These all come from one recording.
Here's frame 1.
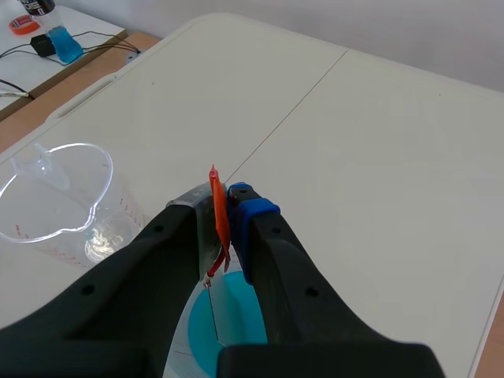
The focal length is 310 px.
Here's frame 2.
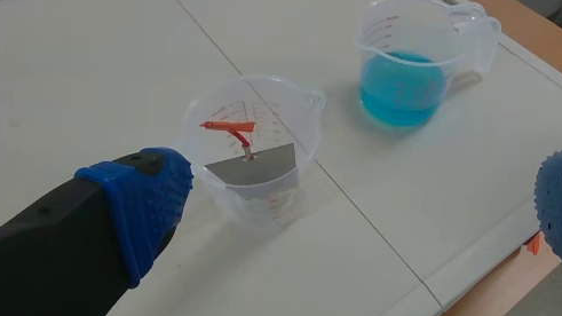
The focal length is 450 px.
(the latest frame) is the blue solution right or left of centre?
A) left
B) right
B
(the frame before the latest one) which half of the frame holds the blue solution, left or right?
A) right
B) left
B
